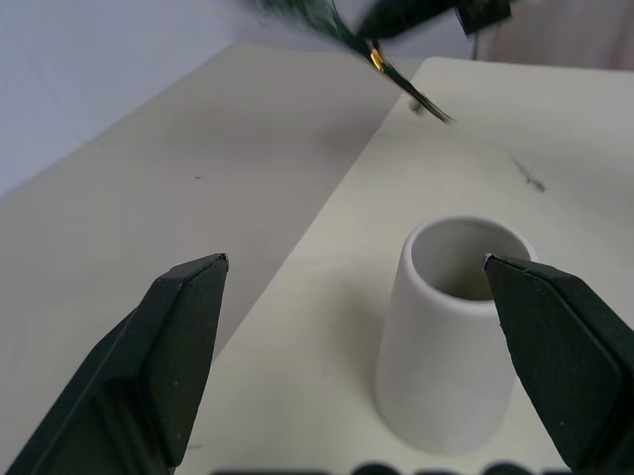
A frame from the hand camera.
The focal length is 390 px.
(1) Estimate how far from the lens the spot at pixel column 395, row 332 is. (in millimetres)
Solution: 193 millimetres
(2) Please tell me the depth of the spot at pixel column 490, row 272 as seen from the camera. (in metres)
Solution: 0.102 metres
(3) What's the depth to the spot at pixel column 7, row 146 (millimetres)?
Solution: 481 millimetres
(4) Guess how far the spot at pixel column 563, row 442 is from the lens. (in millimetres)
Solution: 72 millimetres
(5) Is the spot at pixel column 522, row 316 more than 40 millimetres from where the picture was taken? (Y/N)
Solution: Y
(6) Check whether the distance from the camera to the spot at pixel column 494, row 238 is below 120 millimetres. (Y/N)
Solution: N
